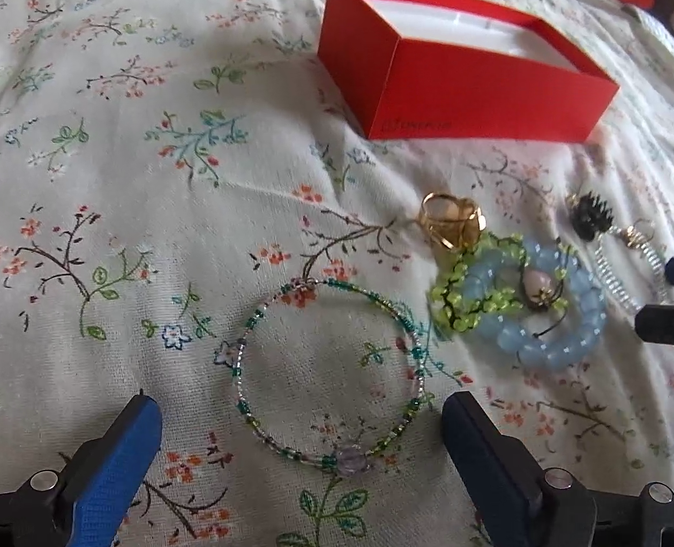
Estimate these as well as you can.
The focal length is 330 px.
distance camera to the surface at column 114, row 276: 120 millimeters.
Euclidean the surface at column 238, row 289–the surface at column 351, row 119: 111 millimeters.
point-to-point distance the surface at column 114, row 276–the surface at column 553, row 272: 184 millimeters.
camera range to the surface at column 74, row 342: 106 millimeters.
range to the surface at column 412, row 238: 153 millimeters.
